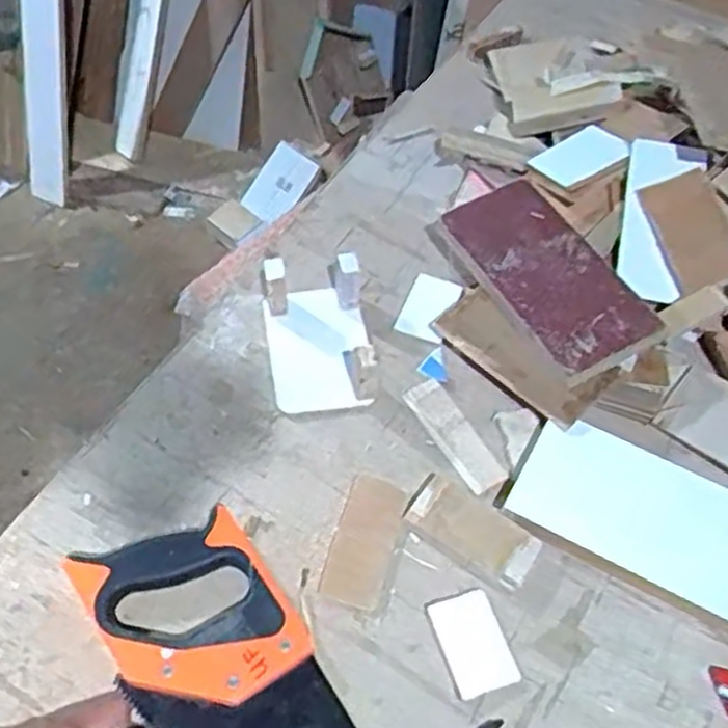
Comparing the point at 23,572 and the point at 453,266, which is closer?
the point at 23,572

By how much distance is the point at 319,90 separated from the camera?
1732 mm

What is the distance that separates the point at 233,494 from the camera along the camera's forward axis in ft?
1.902

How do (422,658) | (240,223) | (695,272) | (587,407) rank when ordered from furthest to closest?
1. (240,223)
2. (695,272)
3. (587,407)
4. (422,658)

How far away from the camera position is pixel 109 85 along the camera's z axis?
1747 mm

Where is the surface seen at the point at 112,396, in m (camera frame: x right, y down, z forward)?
(-0.476, 0.061, 1.476)

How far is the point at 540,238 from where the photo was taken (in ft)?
2.174

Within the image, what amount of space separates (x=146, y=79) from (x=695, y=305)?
140.6 cm

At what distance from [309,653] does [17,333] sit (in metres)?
1.225

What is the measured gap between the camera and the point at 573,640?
1.740 ft

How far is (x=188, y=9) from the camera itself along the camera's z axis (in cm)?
164.5

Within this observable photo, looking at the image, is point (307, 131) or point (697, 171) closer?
point (697, 171)

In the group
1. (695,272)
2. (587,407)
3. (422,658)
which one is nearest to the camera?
(422,658)

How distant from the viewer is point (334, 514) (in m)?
0.576

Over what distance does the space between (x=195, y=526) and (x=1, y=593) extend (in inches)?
5.38

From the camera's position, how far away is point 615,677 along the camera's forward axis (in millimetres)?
517

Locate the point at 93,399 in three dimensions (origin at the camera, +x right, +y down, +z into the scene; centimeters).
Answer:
(-50.7, 6.6, 146.3)

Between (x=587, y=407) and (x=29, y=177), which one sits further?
(x=29, y=177)

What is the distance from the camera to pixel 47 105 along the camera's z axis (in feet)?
5.439

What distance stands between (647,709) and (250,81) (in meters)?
1.563

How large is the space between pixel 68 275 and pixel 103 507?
3.849ft

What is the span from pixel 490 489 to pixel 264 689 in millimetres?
217

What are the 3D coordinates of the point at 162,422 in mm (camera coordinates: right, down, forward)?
(-157, 45, 608)
